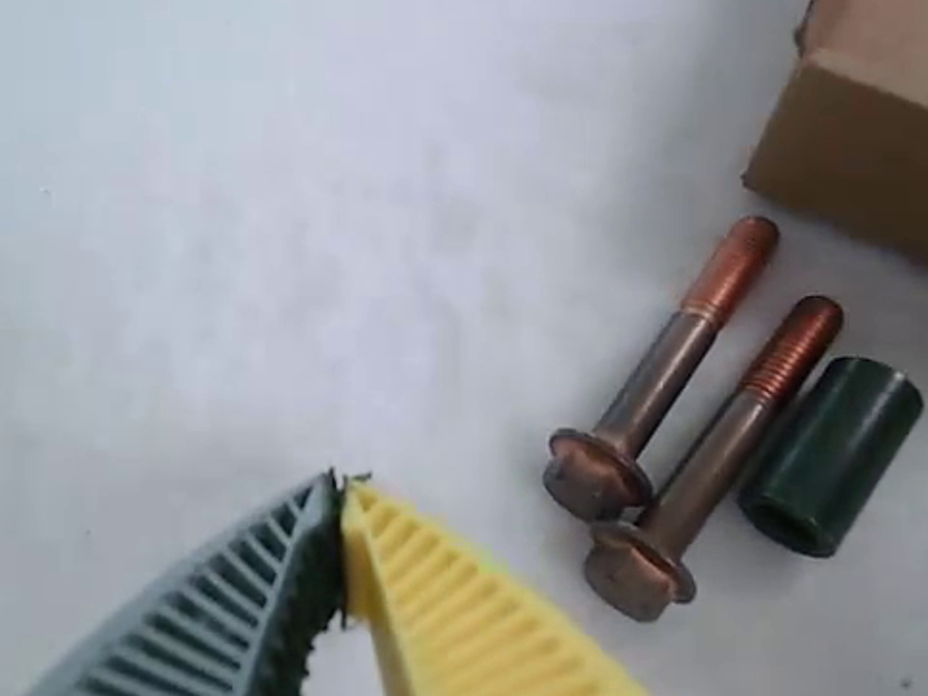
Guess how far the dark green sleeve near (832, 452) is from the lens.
14.8 cm
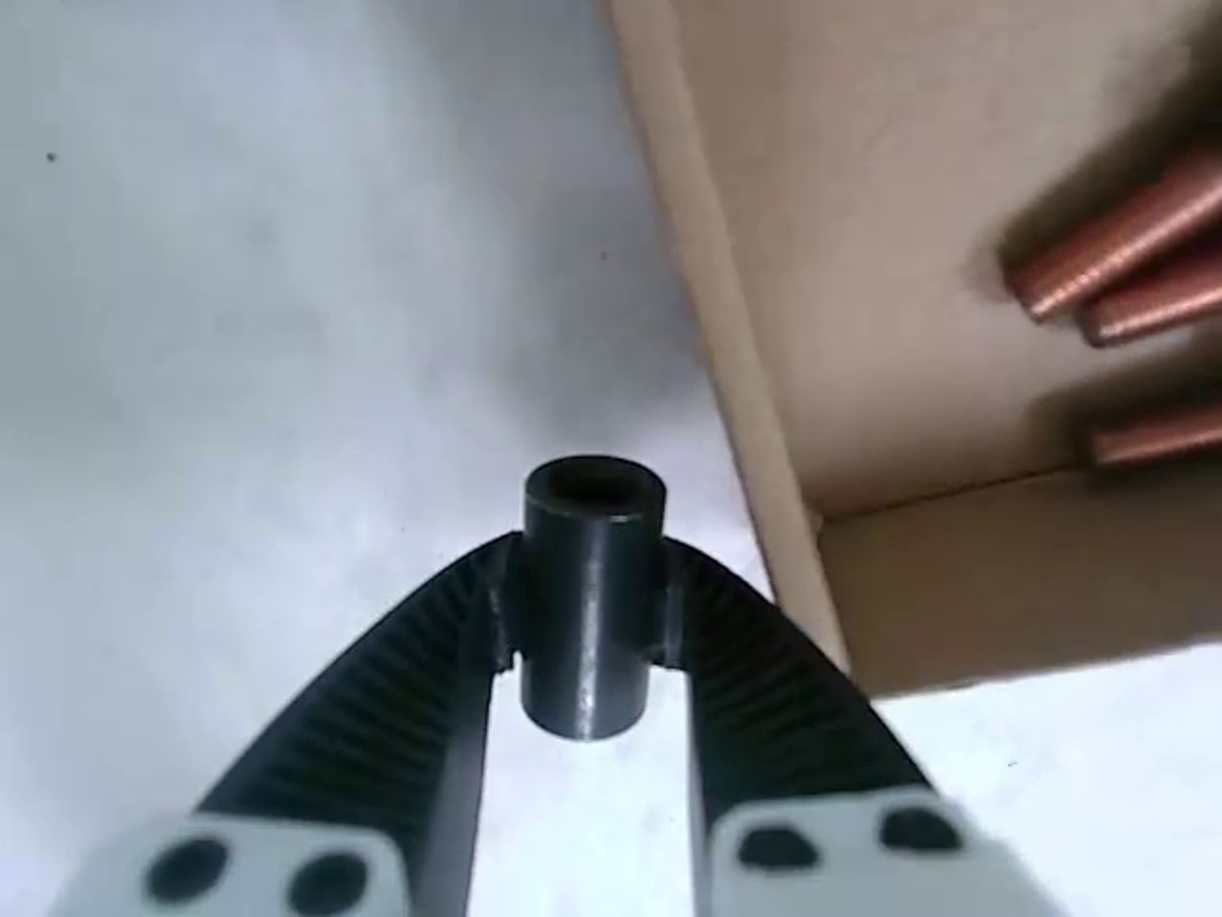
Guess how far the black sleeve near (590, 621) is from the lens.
11.6 cm
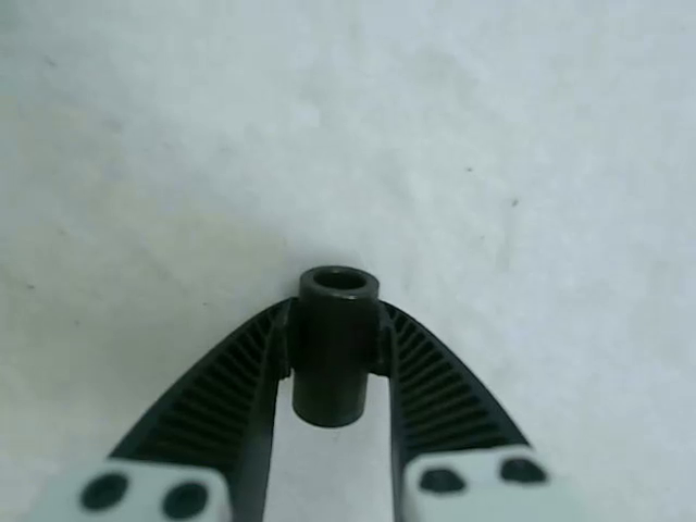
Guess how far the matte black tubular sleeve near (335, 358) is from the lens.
11.9 cm
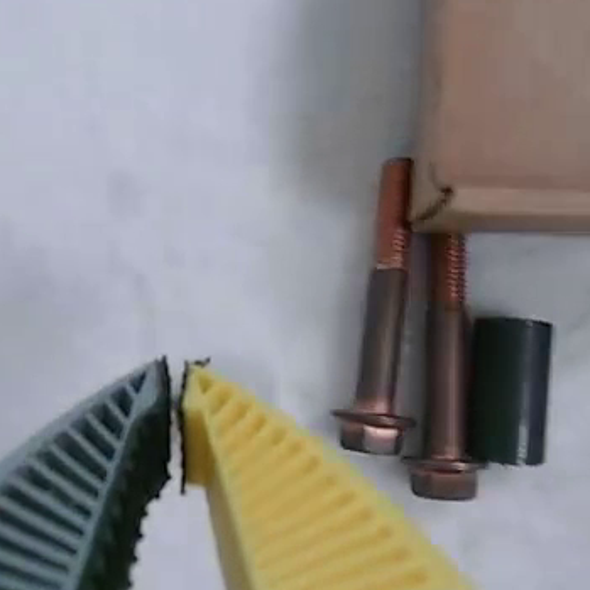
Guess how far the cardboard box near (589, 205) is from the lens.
15.6 cm
